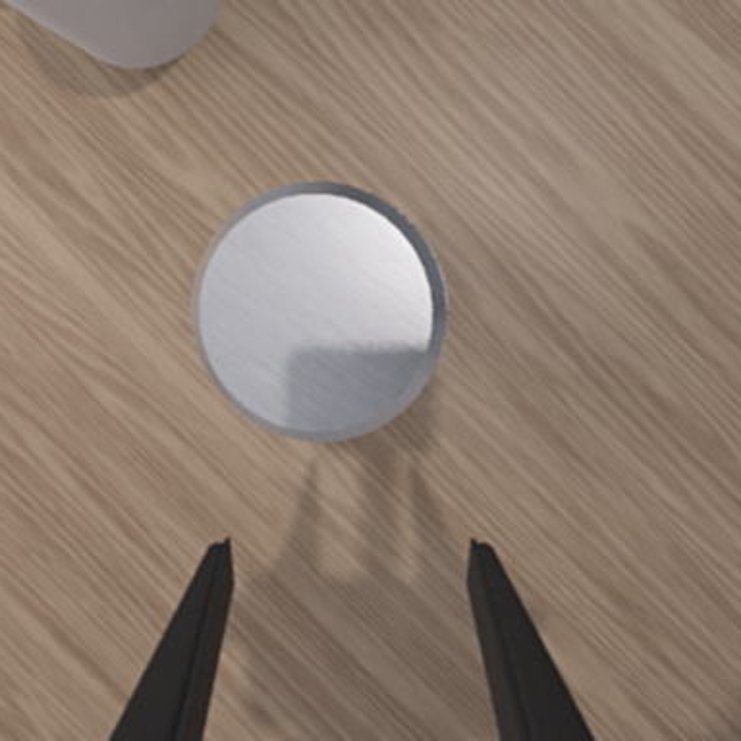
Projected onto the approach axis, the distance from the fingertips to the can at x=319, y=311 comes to 0.092m.
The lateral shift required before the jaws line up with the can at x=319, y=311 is 0.008m to the left.
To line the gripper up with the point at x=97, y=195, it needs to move 0.115m to the left.
